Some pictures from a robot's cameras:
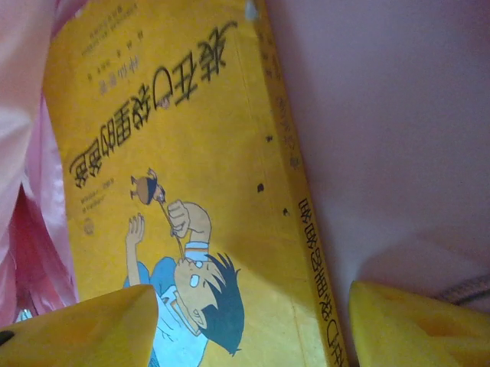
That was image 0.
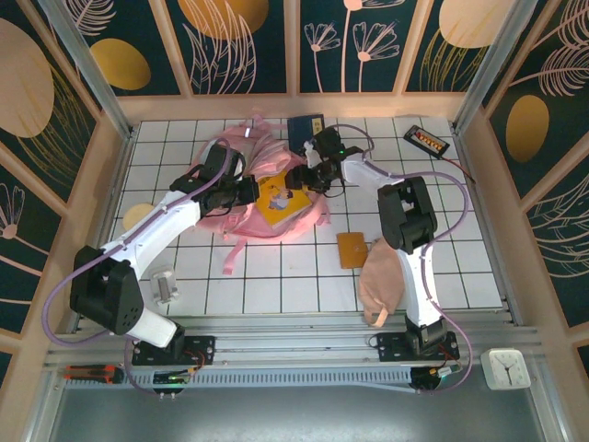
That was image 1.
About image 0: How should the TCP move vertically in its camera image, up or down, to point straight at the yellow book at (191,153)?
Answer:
up
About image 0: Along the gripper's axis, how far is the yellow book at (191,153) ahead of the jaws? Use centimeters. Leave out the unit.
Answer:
3.6
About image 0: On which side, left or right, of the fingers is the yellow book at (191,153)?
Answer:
left
